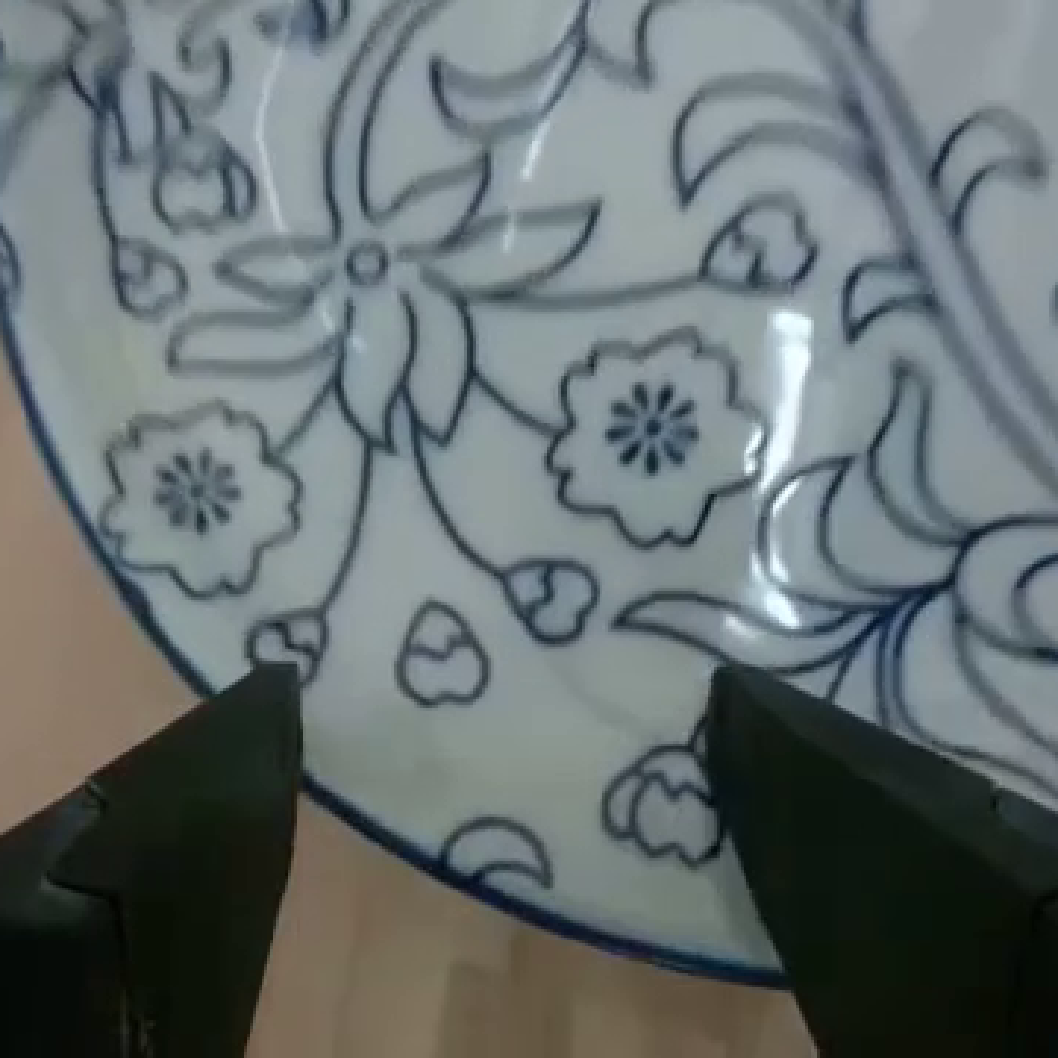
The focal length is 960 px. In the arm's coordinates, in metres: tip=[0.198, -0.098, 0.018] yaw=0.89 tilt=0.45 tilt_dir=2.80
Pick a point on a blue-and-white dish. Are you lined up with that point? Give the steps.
Blue-and-white dish: pixel (709, 442)
Where the gripper would land: (511, 702)
Offset right in the picture ≈ 0.023 m
Offset up in the picture ≈ 0.030 m
Picture right, in the arm's axes = (cos(yaw), sin(yaw)) = (cos(0.89), sin(0.89)) = (0.629, 0.777)
Picture up, in the arm's axes = (-sin(yaw), cos(yaw)) = (-0.777, 0.629)
Move = offset right * picture right + offset up * picture up = 0.023 * (0.629, 0.777) + 0.030 * (-0.777, 0.629) = (-0.009, 0.037) m
Target = tip + move = (0.198, -0.098) + (-0.009, 0.037) = (0.189, -0.061) m
Length of the move = sqrt((-0.009)^2 + 0.037^2) = 0.038 m
Lined up (within 0.02 m)? 0.038 >= 0.02, so no
